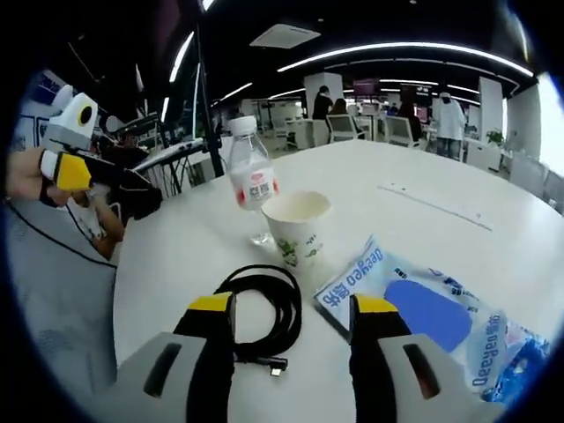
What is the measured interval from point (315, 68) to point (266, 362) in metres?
6.173

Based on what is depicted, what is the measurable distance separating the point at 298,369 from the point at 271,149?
482.2cm

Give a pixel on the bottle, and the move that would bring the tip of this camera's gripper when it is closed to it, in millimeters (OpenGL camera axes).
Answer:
[249, 181], offset (-59, 94, -87)

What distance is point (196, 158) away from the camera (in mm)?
1708

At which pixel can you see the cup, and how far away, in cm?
(296, 226), 16.8 cm

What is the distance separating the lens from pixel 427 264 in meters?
0.186

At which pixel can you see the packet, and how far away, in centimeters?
(415, 314), 12.7 centimeters

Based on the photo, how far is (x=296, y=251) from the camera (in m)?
0.188

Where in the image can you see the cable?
(264, 310)

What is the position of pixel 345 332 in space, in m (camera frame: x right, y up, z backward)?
(0.051, -0.109, -0.140)

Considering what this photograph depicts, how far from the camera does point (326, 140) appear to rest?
325.1 centimetres

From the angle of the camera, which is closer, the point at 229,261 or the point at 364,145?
the point at 229,261

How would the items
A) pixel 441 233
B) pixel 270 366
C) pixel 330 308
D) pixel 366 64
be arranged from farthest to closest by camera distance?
pixel 366 64 → pixel 441 233 → pixel 330 308 → pixel 270 366

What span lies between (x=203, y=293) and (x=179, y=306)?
0.037 meters

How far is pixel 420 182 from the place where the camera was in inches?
15.73

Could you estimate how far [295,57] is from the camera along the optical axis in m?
3.540

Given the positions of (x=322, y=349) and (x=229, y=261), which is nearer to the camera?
(x=322, y=349)

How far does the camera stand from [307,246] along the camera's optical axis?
184 mm

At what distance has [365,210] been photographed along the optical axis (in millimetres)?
318

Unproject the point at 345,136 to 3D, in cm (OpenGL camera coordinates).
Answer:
(85.7, 119.9, -260.9)

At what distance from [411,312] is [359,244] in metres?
0.126
